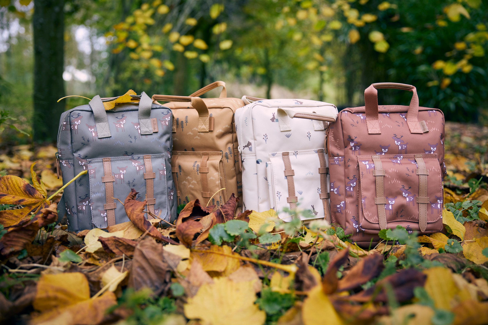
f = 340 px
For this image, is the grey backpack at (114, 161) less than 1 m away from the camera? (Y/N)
Y
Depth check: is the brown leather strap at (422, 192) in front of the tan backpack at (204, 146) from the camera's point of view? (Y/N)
Y
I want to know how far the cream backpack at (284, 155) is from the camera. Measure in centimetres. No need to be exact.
I'd estimate 77 cm.
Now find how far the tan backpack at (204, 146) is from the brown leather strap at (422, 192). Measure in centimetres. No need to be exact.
50 cm
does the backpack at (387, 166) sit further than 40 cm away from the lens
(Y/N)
Y
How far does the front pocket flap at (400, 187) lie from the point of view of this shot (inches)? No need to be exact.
28 in, roughly.
